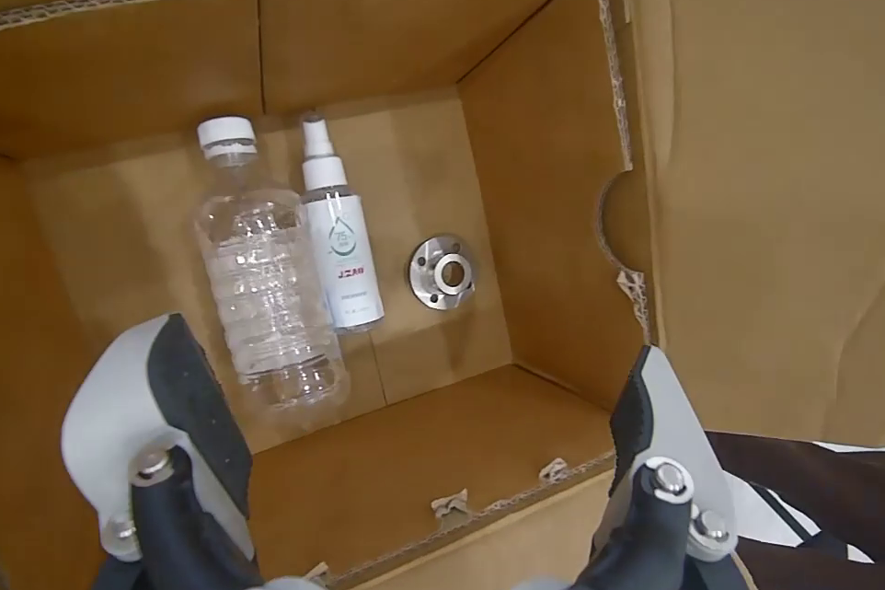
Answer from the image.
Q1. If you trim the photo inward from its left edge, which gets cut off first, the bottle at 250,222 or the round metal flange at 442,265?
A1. The bottle.

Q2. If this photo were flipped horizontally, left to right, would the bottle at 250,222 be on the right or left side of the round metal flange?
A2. Right.

